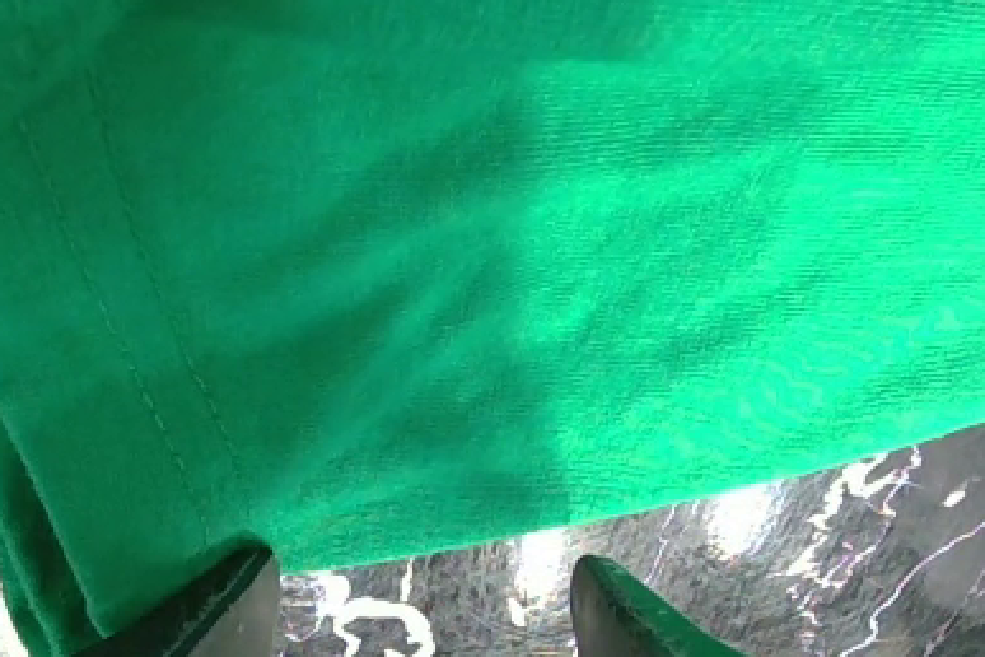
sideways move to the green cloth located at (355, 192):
left by 0.6 centimetres
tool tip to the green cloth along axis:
0.5 centimetres
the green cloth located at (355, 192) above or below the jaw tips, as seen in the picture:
above
